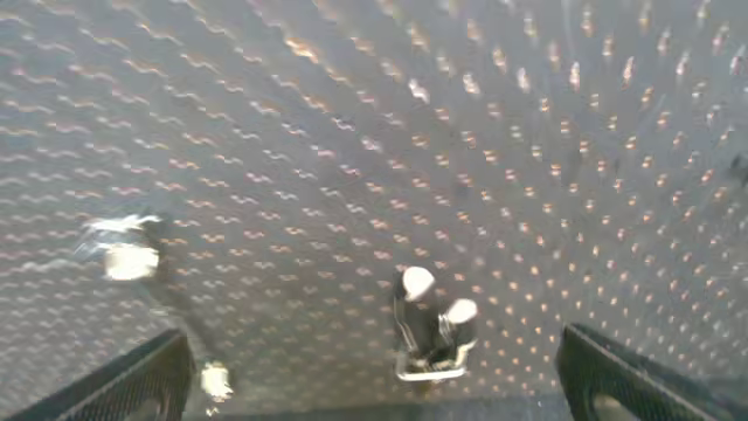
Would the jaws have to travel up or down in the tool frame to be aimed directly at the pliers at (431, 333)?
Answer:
down
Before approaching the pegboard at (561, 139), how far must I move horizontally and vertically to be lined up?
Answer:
right by 3.8in, up by 0.7in
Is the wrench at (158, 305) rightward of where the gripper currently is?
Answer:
no
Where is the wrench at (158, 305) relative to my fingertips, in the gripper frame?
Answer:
left by 6.3in, down by 4.3in, forward by 5.2in
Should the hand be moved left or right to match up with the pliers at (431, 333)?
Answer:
right
